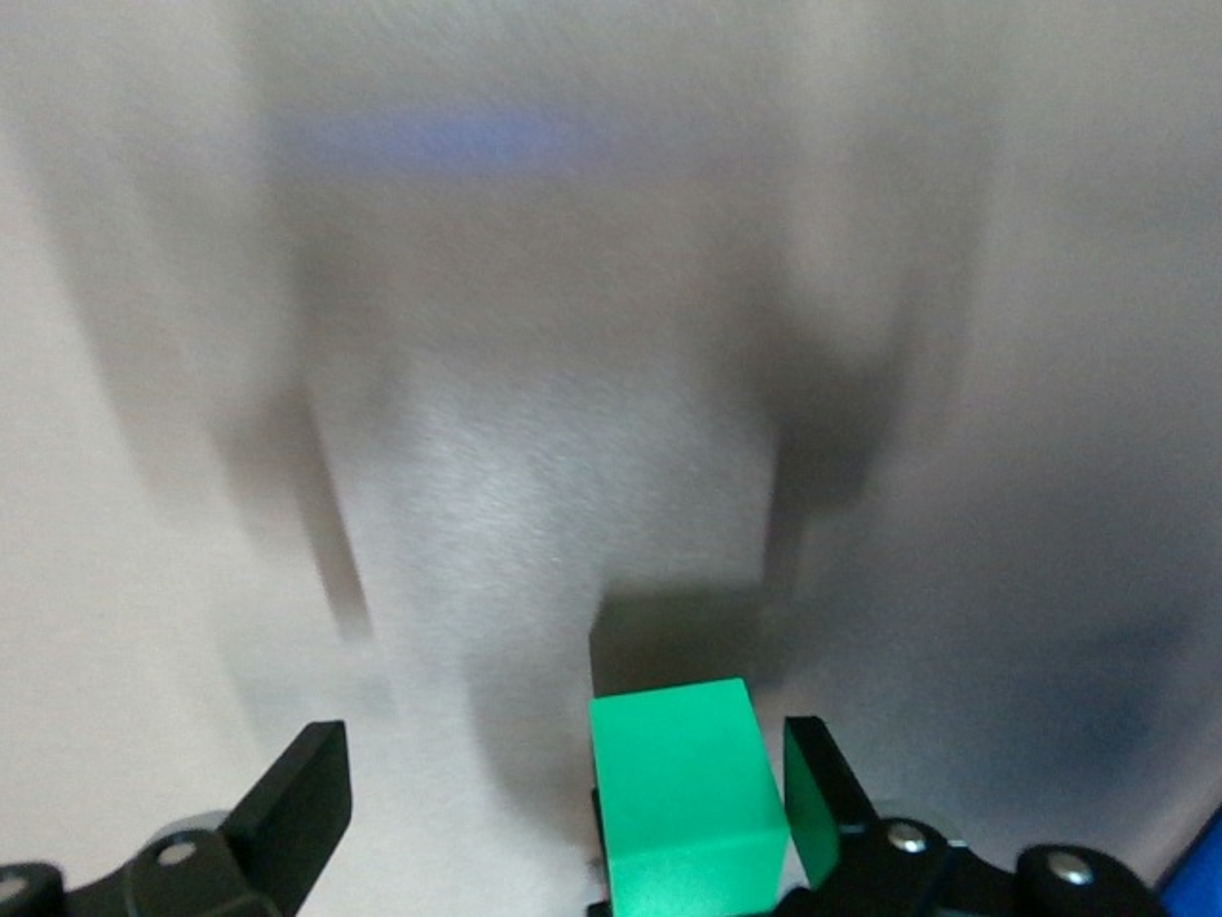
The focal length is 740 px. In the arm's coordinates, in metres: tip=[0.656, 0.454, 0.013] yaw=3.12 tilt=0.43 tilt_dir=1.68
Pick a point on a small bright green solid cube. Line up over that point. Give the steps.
Small bright green solid cube: at (690, 801)
Where the gripper would land: (566, 671)
Gap right in the picture ≈ 0.023 m
Gap up in the picture ≈ 0.008 m (measured parallel to the ground, though from here the point appears below the landing spot)
Picture right, in the arm's axes = (cos(yaw), sin(yaw)) = (cos(3.12), sin(3.12)) = (-1.000, 0.022)
Picture up, in the arm's axes = (-sin(yaw), cos(yaw)) = (-0.022, -1.000)
Move = gap right × picture right + gap up × picture up = 0.023 × (-1.000, 0.022) + 0.008 × (-0.022, -1.000) = (-0.023, -0.007) m
Target = tip + move = (0.656, 0.454) + (-0.023, -0.007) = (0.633, 0.447) m
Distance to move = √((-0.023)² + (-0.007)²) = 0.024 m
Lined up already (within 0.02 m)? 0.024 ≥ 0.02, so no
